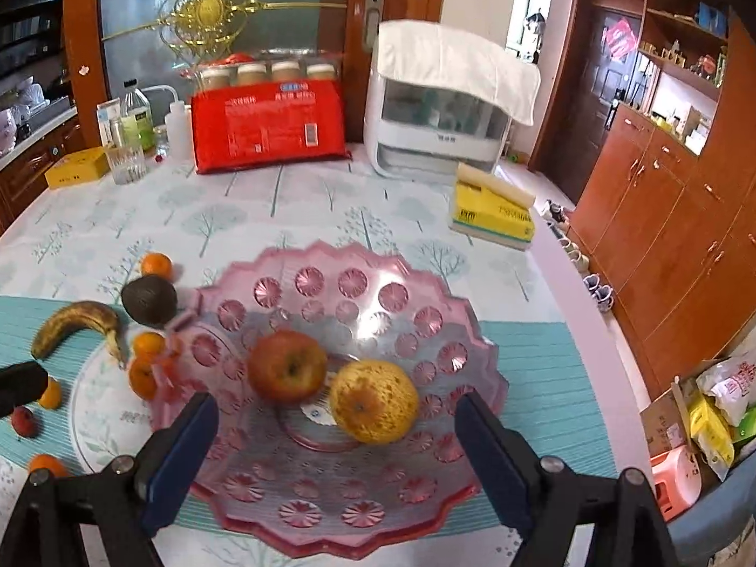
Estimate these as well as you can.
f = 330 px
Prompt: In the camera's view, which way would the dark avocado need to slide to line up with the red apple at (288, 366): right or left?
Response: right

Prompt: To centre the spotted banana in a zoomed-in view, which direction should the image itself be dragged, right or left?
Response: right

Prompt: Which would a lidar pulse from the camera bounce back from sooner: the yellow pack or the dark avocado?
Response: the dark avocado

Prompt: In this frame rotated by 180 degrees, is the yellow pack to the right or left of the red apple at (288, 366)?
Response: left

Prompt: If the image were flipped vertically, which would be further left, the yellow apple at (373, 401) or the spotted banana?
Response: the spotted banana

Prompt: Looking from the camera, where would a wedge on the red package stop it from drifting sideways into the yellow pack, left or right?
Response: right

